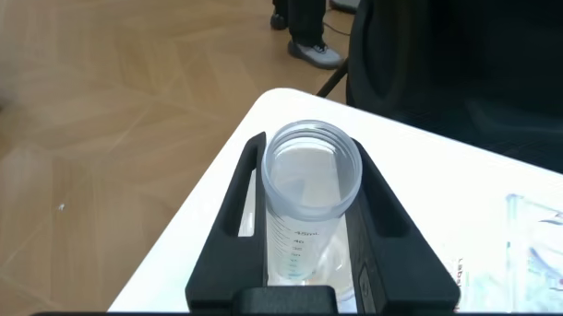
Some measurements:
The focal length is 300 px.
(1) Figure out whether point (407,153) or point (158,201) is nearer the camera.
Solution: point (407,153)
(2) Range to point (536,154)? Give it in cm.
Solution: roughly 38.8 cm
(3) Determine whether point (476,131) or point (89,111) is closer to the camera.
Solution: point (476,131)
